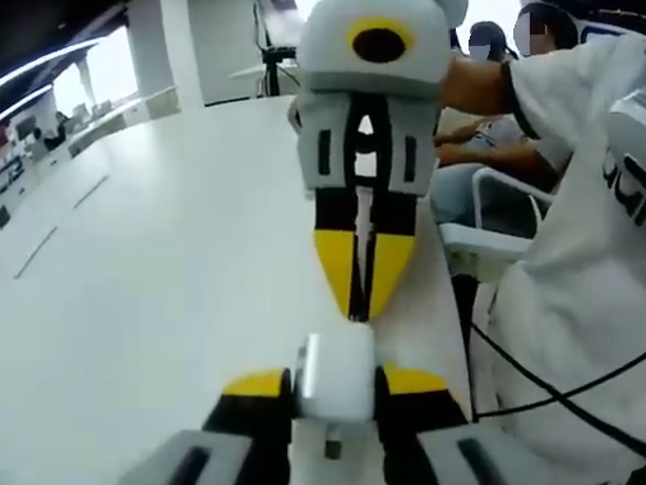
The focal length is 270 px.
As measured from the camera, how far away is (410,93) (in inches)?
4.94

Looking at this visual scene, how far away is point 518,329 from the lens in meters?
0.270

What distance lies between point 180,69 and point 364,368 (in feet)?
15.980

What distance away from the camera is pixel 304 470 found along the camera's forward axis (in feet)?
0.312

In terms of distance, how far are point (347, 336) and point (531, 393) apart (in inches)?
10.57

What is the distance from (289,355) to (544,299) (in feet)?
1.074

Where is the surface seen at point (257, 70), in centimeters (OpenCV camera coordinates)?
(-57.1, -147.4, 192.4)

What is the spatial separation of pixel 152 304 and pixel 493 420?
389 mm

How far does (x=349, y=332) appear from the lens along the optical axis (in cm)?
12.0

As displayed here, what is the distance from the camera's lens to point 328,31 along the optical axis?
0.089 meters

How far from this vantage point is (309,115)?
13.7 centimetres

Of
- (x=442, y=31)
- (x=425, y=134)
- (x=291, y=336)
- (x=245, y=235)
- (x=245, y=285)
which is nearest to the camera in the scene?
(x=442, y=31)

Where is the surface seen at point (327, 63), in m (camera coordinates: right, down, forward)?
(0.002, -0.084, 0.106)

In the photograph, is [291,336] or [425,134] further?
[291,336]

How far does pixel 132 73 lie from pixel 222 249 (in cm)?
579.5

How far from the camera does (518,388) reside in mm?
219

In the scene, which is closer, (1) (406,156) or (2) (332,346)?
(2) (332,346)

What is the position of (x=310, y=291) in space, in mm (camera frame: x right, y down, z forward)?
(-8, 33, 180)

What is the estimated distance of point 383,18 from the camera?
7.9cm

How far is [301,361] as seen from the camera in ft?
0.370

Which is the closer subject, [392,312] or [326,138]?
[326,138]

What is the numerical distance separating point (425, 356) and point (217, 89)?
18.639ft

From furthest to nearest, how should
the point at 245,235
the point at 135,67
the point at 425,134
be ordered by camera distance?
the point at 135,67, the point at 245,235, the point at 425,134
